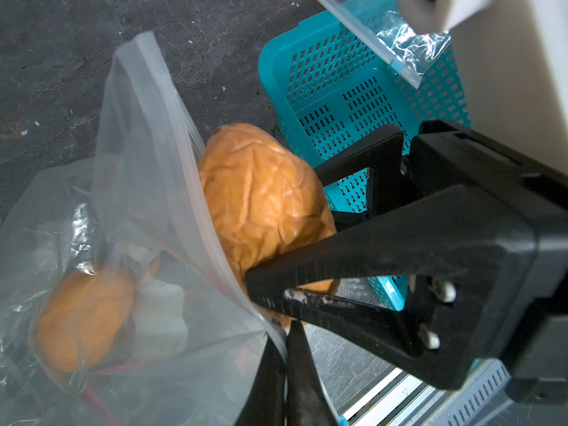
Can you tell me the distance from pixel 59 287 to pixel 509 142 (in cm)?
33.2

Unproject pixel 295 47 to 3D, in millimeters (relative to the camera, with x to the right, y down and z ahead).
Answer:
(12, -150, 224)

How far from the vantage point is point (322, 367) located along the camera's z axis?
0.308 meters

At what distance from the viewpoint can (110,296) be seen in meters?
0.237

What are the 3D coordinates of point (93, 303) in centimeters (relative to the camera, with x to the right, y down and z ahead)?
(-17.8, 7.8, 22.7)

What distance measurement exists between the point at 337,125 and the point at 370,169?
9.19 inches

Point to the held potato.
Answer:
(264, 191)

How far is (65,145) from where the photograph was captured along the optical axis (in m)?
0.261

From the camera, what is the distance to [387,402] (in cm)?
32.4

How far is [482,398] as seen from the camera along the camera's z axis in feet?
1.175

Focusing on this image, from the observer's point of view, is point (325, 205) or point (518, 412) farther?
point (518, 412)

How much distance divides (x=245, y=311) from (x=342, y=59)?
1.003 feet

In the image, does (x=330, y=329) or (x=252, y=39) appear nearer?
(x=330, y=329)

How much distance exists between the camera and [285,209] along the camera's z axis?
9.5 cm

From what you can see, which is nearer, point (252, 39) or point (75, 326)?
point (75, 326)

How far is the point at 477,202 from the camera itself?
2.42 inches

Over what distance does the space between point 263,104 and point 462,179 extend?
28.9cm

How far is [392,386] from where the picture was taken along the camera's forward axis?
32.7 cm
